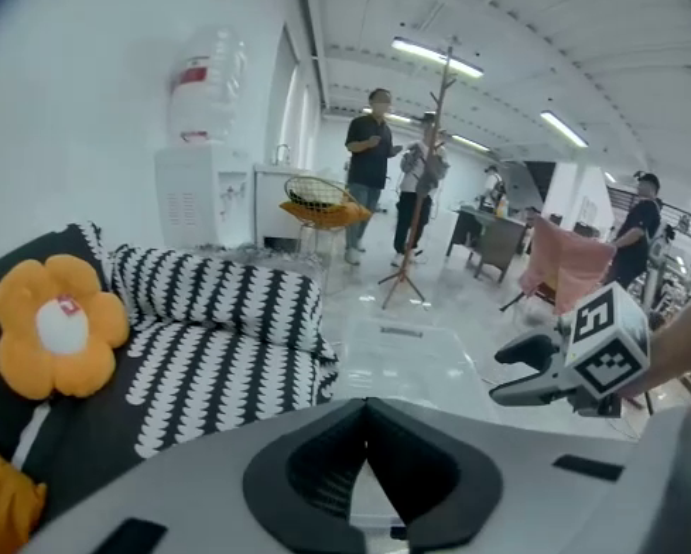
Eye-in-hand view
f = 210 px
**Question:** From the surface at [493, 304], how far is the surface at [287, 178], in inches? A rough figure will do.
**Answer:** About 85 inches

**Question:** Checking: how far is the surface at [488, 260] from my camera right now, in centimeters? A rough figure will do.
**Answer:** About 230 centimeters

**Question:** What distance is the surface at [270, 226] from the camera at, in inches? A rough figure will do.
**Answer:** About 74 inches

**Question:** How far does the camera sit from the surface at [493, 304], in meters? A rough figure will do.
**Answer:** About 1.73 meters

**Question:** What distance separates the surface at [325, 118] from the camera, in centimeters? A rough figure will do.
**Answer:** About 494 centimeters

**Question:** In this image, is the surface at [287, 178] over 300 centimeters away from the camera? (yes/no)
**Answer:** No

